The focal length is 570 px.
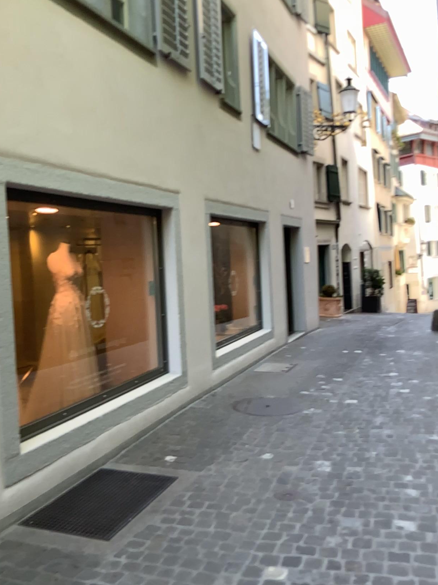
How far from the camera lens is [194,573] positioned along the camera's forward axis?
9.22ft

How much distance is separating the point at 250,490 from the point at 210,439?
3.42ft

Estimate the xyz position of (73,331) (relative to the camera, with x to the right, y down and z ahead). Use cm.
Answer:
(-114, 31, 446)

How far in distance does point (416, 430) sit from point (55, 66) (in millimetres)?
3918

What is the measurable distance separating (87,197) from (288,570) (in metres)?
2.90

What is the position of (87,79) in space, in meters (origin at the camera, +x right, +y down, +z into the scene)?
(-1.01, -1.63, 4.27)

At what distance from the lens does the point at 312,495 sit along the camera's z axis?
358cm

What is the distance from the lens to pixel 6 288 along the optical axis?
11.4 ft

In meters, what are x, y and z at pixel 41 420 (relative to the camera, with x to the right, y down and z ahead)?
(-1.26, 0.91, 4.06)

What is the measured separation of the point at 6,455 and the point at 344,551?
200cm

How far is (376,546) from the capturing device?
292cm

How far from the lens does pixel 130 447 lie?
181 inches

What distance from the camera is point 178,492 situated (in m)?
3.75

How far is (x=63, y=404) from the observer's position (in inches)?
169

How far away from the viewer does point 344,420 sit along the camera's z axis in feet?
16.5

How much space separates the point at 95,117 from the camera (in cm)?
436
